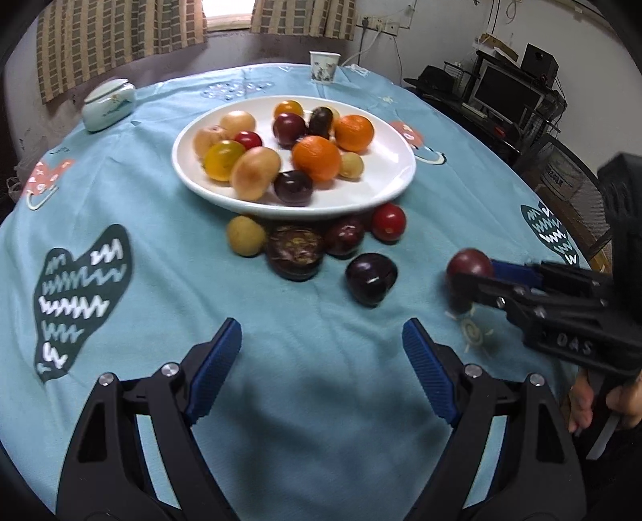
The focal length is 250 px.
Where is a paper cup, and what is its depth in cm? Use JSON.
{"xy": [324, 67], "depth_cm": 45.4}
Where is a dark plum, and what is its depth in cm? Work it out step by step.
Position in the image: (371, 277)
Endpoints: (353, 299), (384, 255)
Span in the image = √((384 − 353)² + (299 − 255)²) = 54 px
Physical span ≈ 3.4 cm
Depth = focal length × physical span / span in the image = 250 × 3.4 / 54 = 15.7 cm
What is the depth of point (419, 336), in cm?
9.7
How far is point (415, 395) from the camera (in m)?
0.123
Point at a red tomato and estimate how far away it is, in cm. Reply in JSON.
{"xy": [388, 221], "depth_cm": 18.4}
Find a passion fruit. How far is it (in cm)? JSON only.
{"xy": [295, 251], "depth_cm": 15.9}
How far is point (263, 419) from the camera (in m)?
0.108
